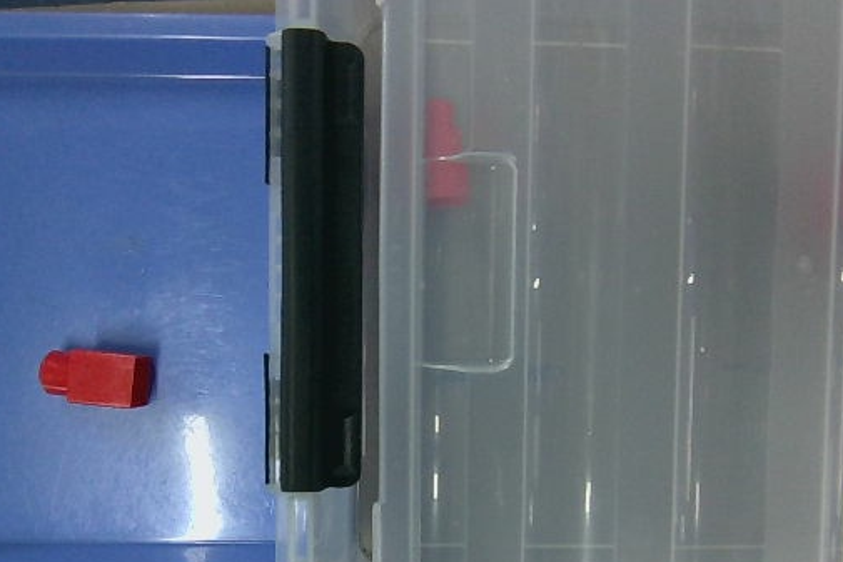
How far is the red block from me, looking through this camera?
~45.1 centimeters
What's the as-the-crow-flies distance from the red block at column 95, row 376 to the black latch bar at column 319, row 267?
~20.9 centimeters
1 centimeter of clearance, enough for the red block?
no
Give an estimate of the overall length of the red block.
~6.4 centimeters
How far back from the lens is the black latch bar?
~30.5 centimeters
